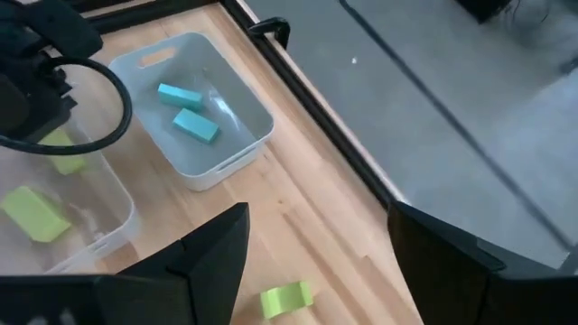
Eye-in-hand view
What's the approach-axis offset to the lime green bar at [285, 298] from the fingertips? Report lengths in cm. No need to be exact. Around 19 centimeters.
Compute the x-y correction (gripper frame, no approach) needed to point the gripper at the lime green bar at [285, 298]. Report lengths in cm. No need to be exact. Left 2 centimeters / down 23 centimeters.
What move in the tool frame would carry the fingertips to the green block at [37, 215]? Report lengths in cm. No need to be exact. Left 29 centimeters / down 11 centimeters / forward 18 centimeters.
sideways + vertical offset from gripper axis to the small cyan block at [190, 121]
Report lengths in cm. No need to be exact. Left 16 centimeters / down 4 centimeters.
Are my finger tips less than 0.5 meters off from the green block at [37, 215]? Yes.
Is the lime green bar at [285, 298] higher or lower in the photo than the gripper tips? Lower.
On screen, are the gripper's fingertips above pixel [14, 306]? Yes.
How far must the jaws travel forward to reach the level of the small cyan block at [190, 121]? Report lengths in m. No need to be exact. Around 0.32 meters.
